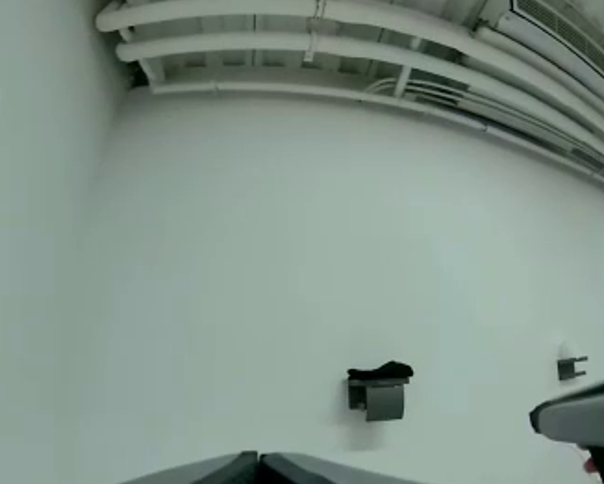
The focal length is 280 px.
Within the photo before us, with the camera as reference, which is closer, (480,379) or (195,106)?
(480,379)

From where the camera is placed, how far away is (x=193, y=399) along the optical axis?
0.754 m

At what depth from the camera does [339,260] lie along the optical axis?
1.114 meters

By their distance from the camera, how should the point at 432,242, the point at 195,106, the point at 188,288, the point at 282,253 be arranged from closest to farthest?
the point at 188,288 < the point at 282,253 < the point at 432,242 < the point at 195,106

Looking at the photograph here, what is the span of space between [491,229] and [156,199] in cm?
163.5

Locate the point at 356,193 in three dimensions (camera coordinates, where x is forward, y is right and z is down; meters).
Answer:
(1.314, 0.248, -0.221)

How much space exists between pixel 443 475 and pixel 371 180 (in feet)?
4.212

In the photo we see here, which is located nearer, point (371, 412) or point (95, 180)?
point (371, 412)

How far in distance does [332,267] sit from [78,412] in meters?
1.082

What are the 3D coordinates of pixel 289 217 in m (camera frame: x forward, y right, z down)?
(1.178, -0.049, -0.100)

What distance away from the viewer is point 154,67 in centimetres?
136.5

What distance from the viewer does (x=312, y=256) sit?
3.612 feet

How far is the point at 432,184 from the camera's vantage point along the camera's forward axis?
57.36 inches

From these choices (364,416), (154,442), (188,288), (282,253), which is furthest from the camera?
(282,253)

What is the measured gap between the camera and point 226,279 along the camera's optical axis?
0.993 meters

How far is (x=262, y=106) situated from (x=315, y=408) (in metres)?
1.511

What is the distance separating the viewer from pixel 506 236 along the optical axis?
4.607 ft

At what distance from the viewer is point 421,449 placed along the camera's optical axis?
793 millimetres

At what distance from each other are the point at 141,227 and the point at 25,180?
47.4 cm

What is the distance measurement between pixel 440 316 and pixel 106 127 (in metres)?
1.806

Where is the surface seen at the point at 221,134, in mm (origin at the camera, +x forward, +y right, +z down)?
(1382, -385, -550)

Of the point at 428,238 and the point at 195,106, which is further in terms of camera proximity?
the point at 195,106

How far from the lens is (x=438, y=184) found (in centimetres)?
146.8
